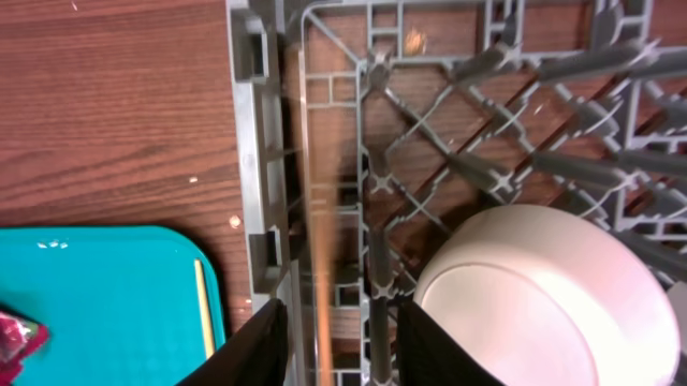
Q1. Pixel (x=528, y=83): less than 0.29 m from camera? (yes/no)
A1. yes

Q2. What's the camera depth reading for pixel (x=566, y=367)? No need to be exact.
A2. 0.14 m

Q3. How far off is pixel (x=619, y=84) from whoever took this picture? No need to be exact.
A3. 0.21 m

Q4. What's the depth to pixel (x=643, y=38)? No need to be exact.
A4. 0.21 m

Q5. quick q: pixel (x=632, y=129) under 0.5 m from the cam? (yes/no)
A5. yes

